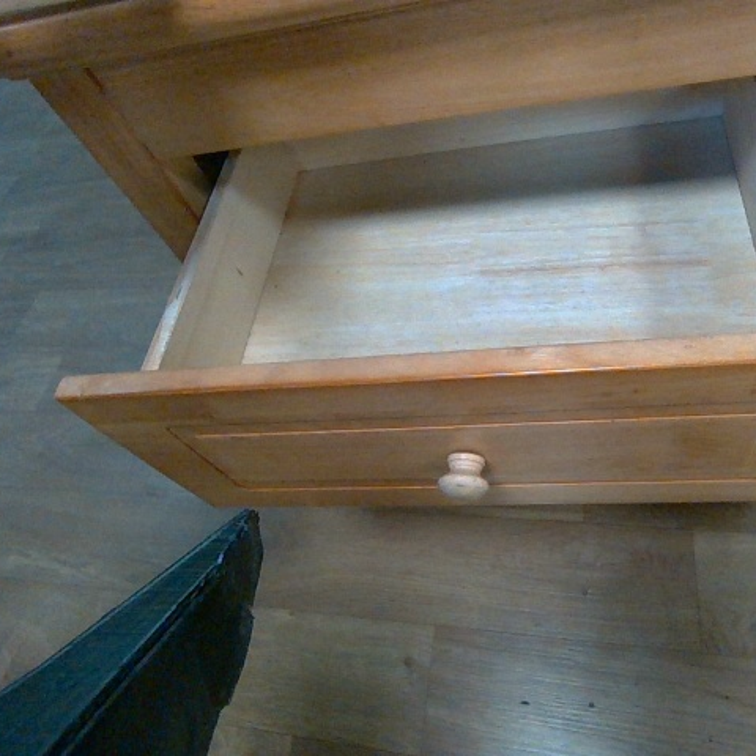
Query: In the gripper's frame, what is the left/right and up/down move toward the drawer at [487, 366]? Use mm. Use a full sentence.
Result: To line the gripper up with the drawer at [487, 366] in its own frame, it should move 4 millimeters to the right and 46 millimeters down.
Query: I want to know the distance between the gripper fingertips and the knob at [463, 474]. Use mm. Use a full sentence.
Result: The gap between the jaw tips and the knob at [463, 474] is about 201 millimeters.
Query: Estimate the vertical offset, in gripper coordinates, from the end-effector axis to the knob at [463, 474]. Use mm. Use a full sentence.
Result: The up/down offset of the knob at [463, 474] from the tool axis, in the end effector's frame, is 118 millimeters down.
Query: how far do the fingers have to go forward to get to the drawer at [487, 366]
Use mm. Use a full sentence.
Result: Depth-wise, along the approach, the drawer at [487, 366] lies in front of the fingers by 140 millimeters.
